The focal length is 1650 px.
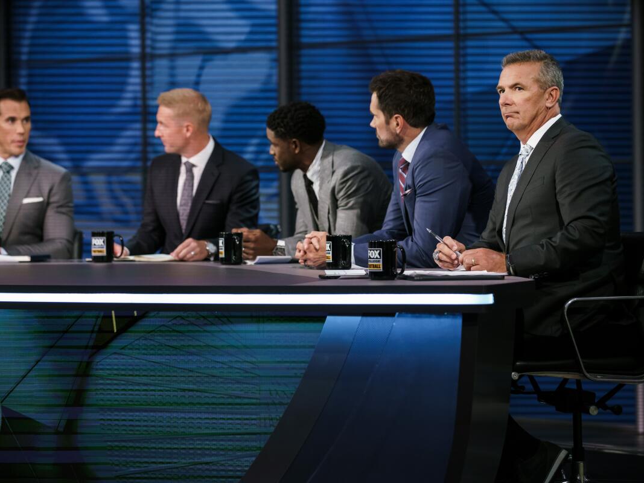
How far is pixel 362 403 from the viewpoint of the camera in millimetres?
4227

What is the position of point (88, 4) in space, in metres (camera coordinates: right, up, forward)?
(-1.51, 1.54, 10.70)

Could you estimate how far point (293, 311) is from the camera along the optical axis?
418 centimetres

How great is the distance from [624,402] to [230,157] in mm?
2729

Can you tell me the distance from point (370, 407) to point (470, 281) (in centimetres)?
42

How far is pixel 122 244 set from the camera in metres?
7.44

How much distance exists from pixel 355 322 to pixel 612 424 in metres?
5.40

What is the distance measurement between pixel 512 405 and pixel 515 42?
83.9 inches

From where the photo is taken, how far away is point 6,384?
4620mm

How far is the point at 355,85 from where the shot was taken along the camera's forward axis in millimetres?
10181

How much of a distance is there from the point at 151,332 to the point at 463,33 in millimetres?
5875

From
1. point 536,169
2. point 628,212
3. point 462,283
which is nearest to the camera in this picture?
point 462,283

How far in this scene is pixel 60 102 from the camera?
10749 millimetres

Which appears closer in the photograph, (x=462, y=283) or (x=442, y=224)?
(x=462, y=283)

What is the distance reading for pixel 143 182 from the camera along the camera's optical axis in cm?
1063

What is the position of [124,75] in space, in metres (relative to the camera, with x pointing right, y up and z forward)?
(-1.28, 1.07, 10.66)

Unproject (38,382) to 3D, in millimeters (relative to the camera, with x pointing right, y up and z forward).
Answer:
(-787, -391, 4574)

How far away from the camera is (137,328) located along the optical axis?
4.37 metres

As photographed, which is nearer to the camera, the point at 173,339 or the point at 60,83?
the point at 173,339

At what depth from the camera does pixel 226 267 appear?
19.3 ft

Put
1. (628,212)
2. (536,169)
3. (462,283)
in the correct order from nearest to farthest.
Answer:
(462,283), (536,169), (628,212)

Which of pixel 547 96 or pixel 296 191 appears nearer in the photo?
pixel 547 96

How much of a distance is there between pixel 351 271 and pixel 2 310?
1.01 meters
